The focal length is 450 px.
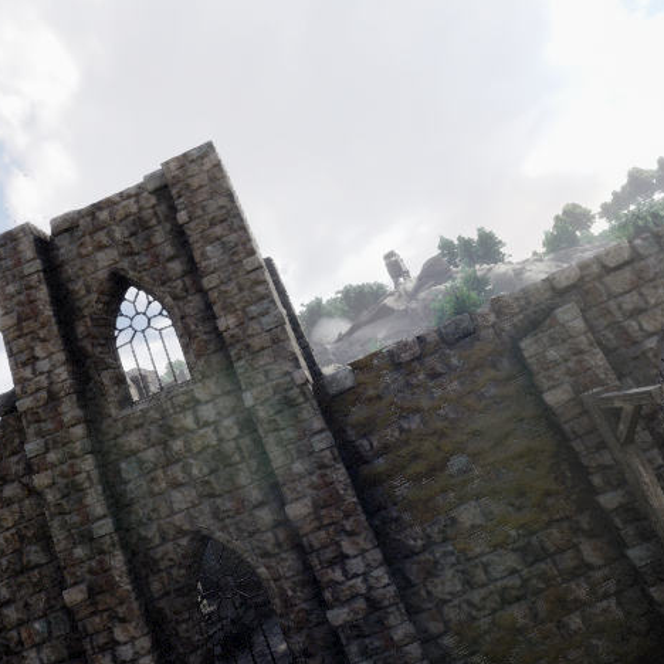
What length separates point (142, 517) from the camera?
888 cm

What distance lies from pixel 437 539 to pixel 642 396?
14.2 ft

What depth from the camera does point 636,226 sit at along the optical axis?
39697 mm

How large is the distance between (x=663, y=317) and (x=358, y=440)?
20.8ft

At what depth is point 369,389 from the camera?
9.28 m

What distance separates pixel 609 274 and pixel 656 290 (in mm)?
882

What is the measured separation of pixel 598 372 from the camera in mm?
8830

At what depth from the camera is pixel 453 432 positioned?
9029 millimetres

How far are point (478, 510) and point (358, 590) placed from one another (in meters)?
2.72

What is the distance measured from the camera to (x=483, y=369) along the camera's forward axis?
9251mm

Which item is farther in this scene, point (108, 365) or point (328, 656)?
point (108, 365)

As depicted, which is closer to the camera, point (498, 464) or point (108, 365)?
point (498, 464)

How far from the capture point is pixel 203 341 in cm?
967

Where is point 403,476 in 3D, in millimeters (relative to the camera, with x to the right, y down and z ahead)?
(1373, 2832, 8896)

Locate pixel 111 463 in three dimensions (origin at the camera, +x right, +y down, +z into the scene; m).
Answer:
(-4.67, 2.78, 9.16)

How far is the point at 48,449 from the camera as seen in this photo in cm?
895

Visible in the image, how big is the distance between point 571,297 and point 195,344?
7.78 m

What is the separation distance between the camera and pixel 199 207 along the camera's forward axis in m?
10.0

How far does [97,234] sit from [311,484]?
296 inches

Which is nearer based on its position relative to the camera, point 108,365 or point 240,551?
point 240,551

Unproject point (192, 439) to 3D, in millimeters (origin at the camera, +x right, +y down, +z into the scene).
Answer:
(-2938, 2254, 9210)
